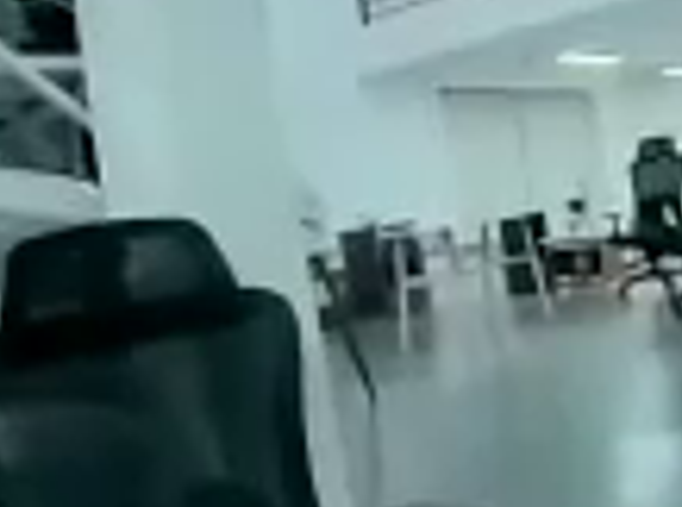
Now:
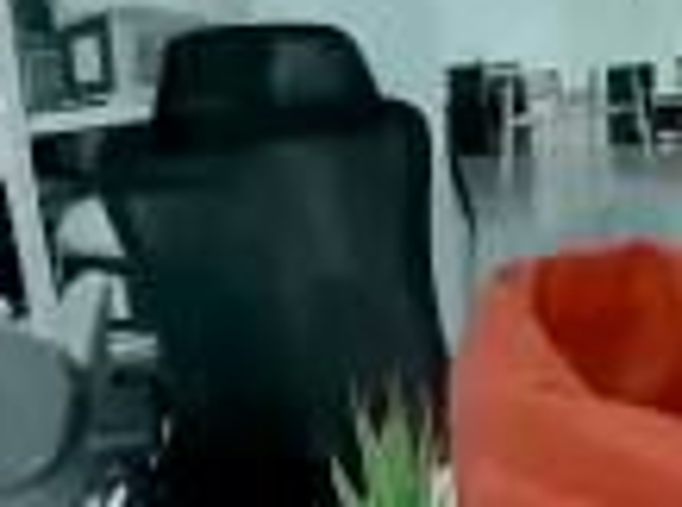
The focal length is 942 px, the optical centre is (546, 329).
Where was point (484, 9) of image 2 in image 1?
[371, 173]
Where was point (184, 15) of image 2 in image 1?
[34, 216]
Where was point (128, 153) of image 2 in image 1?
out of view
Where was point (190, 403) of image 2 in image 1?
out of view
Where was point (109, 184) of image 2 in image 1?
out of view
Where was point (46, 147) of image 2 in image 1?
out of view
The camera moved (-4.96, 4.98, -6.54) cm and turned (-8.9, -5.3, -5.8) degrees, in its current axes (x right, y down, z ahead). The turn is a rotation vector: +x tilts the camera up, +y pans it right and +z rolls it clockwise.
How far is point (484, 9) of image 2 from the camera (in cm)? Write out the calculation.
In image 1: (371, 173)
Lens distortion: too large to triangulate
Depth ≈ 583.0 cm
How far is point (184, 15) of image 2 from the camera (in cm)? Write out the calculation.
In image 1: (34, 216)
Lens distortion: too large to triangulate
Depth ≈ 151.8 cm
